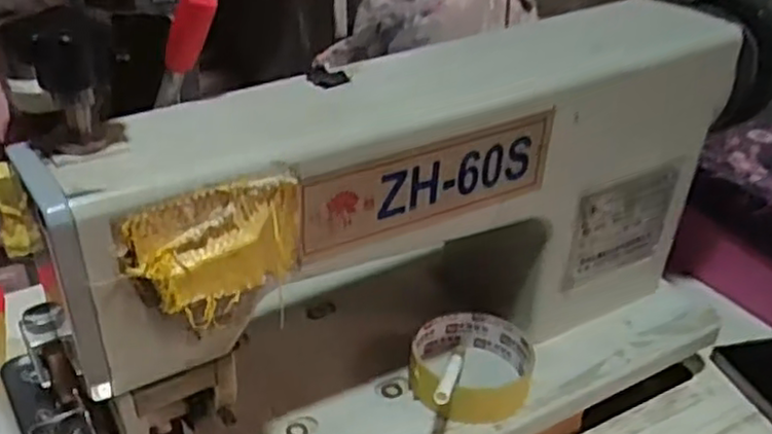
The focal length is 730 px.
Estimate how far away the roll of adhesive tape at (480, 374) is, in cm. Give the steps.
Edges: (408, 367), (534, 367)
Physical span ~ 8.5 cm
Span in pixels = 534 - 408 = 126 px
Distance from the camera = focal length * physical span / span in pixels = 730 * 8.5 / 126 = 49.2 cm
